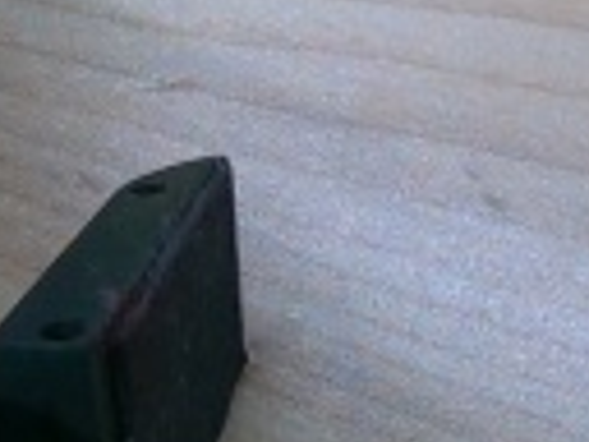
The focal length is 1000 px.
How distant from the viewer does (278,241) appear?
11.6cm

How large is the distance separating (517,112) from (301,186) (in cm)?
2.8

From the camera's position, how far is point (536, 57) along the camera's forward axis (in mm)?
124

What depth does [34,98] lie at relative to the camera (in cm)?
13.0

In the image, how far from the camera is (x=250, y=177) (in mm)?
121

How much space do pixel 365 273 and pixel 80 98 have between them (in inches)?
1.71

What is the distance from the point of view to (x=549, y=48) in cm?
12.4

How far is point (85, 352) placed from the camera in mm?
66

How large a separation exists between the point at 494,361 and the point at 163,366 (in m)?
0.044

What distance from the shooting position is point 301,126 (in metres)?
0.123

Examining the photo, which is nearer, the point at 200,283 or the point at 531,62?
the point at 200,283

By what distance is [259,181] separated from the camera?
4.74 inches

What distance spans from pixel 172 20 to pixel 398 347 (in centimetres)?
5.4

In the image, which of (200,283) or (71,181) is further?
(71,181)

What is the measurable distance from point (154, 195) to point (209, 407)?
19 mm

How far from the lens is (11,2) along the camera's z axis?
0.452 ft

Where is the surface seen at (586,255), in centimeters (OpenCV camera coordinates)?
(3.3, 0.4, 11.0)

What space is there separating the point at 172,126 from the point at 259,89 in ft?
0.038

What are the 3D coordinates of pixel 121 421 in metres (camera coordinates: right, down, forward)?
(-0.011, 0.013, 0.069)

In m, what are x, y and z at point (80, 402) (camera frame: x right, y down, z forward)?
(-0.013, 0.012, 0.067)
